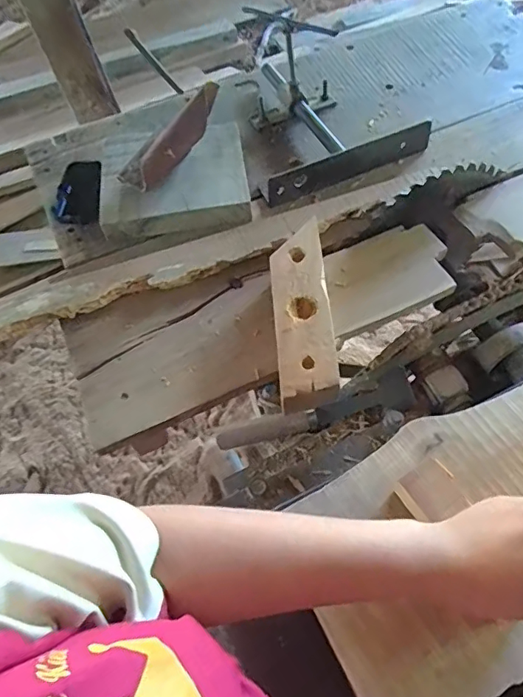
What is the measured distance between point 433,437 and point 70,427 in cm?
118.9

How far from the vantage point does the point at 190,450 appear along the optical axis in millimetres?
1352

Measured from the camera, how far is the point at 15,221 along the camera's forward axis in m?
1.942

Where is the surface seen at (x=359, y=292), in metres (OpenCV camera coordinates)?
(0.122, -0.069, 0.629)

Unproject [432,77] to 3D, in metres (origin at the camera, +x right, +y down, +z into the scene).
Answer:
(0.284, -0.450, 0.832)

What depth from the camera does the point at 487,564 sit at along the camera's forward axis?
0.295 metres

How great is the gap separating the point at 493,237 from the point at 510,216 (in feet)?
0.149

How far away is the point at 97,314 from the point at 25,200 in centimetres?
152.8

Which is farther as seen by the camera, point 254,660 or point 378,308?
point 378,308

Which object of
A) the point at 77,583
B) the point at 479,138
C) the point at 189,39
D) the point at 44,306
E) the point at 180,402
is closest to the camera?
the point at 77,583

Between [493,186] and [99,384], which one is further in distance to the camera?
[493,186]

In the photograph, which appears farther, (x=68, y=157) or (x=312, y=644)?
(x=68, y=157)

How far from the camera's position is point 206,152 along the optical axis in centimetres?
73.6

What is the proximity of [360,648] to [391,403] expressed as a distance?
11.56 inches

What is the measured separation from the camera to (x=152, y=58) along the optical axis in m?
2.117

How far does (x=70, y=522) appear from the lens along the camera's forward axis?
314mm

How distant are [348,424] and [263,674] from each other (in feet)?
0.990

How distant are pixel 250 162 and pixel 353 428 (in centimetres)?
41.0

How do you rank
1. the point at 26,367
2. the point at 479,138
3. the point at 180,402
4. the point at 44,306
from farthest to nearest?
the point at 26,367
the point at 479,138
the point at 44,306
the point at 180,402

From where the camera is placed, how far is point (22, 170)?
2040mm

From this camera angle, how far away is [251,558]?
1.062ft

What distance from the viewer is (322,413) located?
68.1 centimetres

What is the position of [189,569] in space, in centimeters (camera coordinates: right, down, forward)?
(-4.3, 13.5, 32.1)
